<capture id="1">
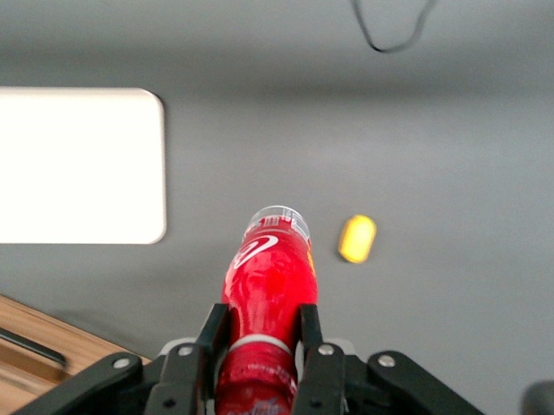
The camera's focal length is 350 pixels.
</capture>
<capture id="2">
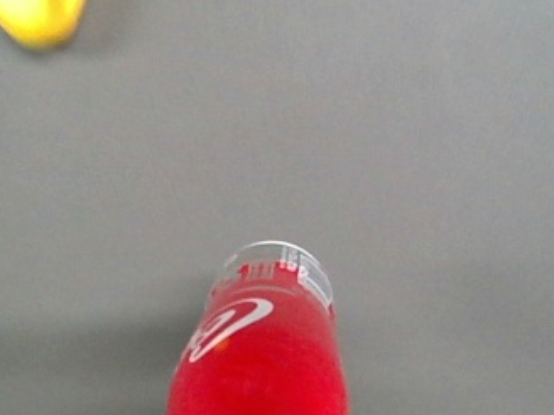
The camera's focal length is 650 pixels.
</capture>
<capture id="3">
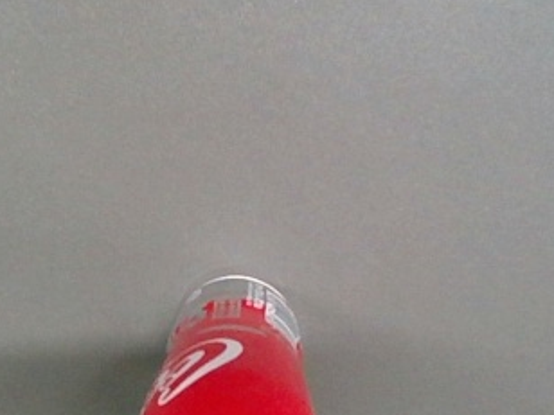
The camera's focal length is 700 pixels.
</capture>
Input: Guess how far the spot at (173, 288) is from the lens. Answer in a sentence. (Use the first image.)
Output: The range from the camera to the spot at (173, 288) is 24.7 inches.
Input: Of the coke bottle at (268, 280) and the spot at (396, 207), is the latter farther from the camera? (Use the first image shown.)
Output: yes
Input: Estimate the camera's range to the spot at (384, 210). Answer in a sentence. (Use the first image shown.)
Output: In camera coordinates, the spot at (384, 210) has a depth of 24.5 inches.
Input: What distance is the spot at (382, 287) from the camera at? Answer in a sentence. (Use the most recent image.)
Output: The camera depth at the spot at (382, 287) is 11.6 inches.
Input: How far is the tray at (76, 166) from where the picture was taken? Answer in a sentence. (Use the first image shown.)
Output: The distance from the camera to the tray at (76, 166) is 23.7 inches.
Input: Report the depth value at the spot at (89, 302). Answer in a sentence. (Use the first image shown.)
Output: Looking through the camera, the spot at (89, 302) is about 24.7 inches away.
